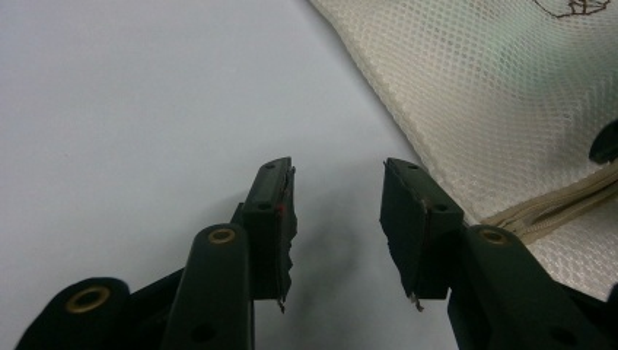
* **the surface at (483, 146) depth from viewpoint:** 15.0 centimetres
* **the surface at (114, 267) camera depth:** 11.8 centimetres
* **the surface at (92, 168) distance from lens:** 13.6 centimetres
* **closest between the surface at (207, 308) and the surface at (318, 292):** The surface at (207, 308)
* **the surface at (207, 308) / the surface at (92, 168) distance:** 11.6 centimetres
